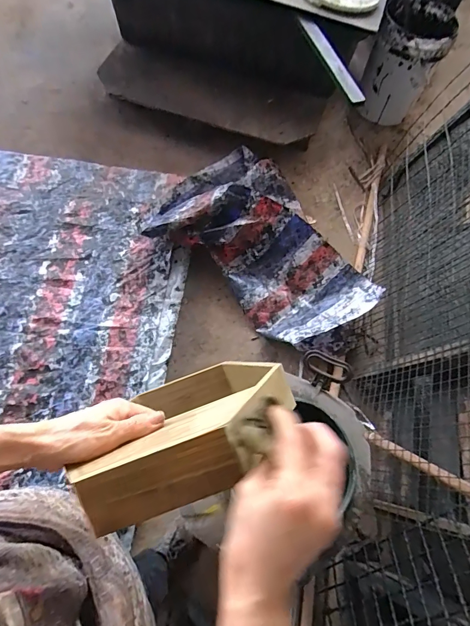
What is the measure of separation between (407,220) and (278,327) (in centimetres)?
57.1

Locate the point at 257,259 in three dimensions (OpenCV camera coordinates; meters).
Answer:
(0.079, -0.189, 1.334)

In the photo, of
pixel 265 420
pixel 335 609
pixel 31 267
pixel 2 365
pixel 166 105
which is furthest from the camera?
pixel 166 105

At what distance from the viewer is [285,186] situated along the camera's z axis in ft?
4.72

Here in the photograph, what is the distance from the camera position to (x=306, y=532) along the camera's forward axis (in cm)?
23.5

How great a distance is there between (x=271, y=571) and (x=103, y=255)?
1287 mm

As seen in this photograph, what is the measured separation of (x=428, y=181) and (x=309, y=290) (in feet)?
1.72

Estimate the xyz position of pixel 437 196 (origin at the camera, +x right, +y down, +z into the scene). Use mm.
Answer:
(641, -369, 1191)

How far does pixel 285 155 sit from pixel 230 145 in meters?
0.22

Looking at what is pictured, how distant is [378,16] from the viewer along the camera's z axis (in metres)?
1.21

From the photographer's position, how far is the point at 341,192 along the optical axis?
1.50 m

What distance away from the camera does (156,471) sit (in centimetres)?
29.7

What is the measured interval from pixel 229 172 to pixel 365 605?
4.633ft

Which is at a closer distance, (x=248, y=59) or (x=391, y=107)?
(x=248, y=59)

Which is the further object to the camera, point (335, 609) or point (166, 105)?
point (166, 105)

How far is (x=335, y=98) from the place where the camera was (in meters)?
1.54

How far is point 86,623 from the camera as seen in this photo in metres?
0.41

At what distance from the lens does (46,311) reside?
49.80 inches

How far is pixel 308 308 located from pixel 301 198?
47.7cm

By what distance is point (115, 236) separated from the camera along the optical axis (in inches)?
54.52

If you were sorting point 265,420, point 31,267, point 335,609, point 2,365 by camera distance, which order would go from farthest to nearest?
point 31,267, point 2,365, point 335,609, point 265,420

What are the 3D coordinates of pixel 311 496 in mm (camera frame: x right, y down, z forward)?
(49, 118, 240)

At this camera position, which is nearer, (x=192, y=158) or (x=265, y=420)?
(x=265, y=420)
